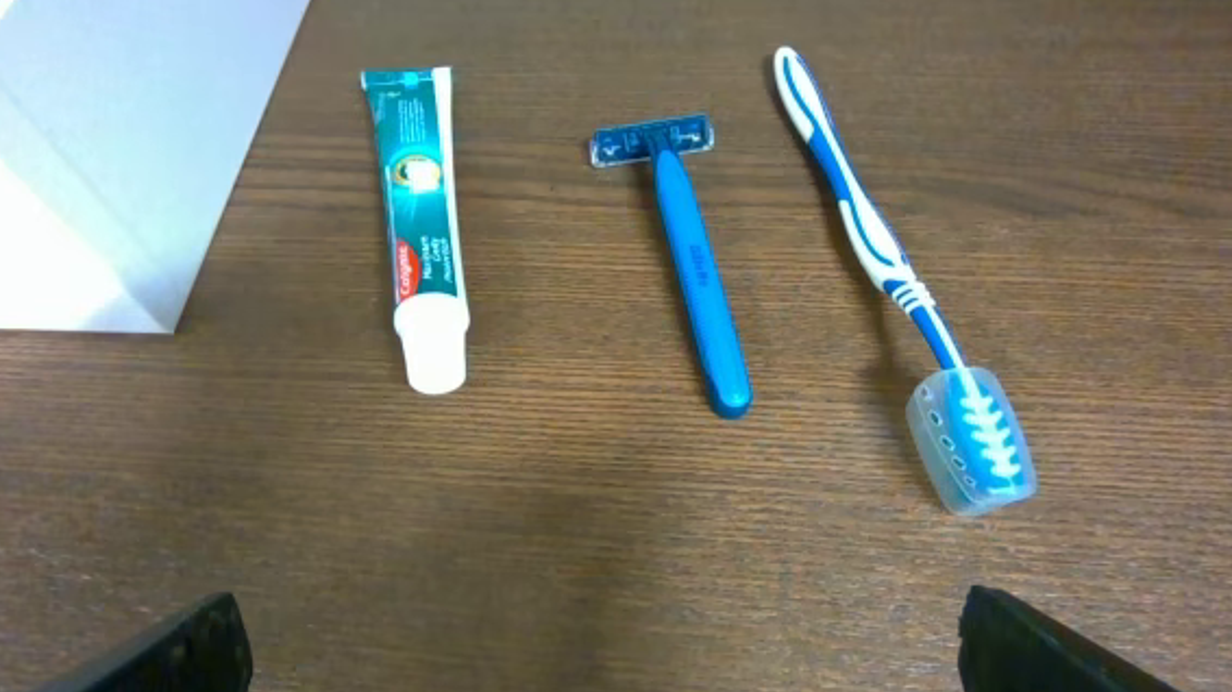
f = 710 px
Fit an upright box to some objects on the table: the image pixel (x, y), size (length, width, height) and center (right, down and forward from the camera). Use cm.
1. blue and white toothbrush: [969, 440], [17.8, 2.0, 2.6], [8.0, -3.4, 22.3] cm
2. toothpaste tube: [412, 109], [13.8, 3.0, 2.2], [-6.4, -4.8, 23.6] cm

